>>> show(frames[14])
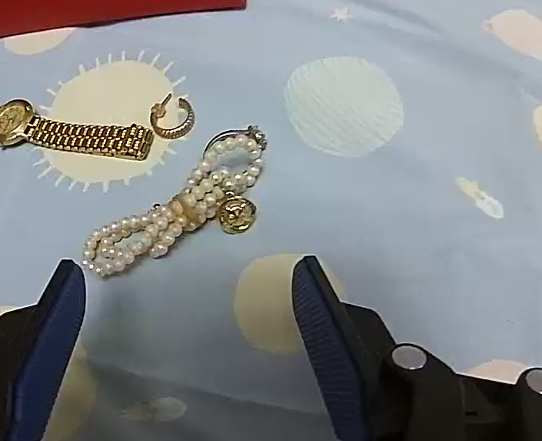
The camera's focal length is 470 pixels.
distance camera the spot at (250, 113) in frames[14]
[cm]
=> 17.8 cm.
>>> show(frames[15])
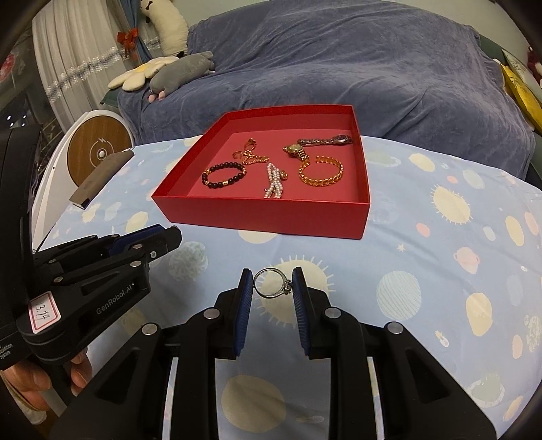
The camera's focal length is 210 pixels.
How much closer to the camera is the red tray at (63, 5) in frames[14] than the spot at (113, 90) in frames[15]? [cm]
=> 65.6 cm.
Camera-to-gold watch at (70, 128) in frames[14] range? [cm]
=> 17.9 cm.
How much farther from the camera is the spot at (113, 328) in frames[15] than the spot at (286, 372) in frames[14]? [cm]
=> 2.8 cm.
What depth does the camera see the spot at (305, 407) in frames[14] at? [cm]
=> 13.3 cm.
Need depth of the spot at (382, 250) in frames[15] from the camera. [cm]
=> 18.1 cm.
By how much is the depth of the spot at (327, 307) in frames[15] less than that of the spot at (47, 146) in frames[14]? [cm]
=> 9.1 cm.
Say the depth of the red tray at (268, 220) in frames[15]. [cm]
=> 20.3 cm.
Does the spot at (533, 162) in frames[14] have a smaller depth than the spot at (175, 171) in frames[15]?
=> Yes.
